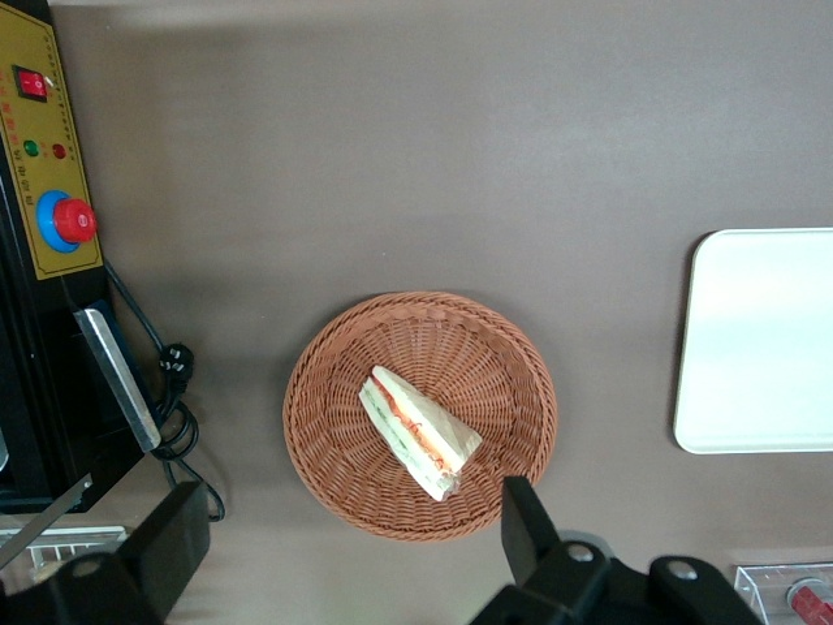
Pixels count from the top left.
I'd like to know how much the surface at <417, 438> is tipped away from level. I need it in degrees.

42 degrees

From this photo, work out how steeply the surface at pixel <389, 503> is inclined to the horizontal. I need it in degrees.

54 degrees

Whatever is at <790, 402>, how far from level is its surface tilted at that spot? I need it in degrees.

1 degree

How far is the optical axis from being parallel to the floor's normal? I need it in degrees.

14 degrees

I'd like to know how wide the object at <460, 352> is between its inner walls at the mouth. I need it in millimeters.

272 mm

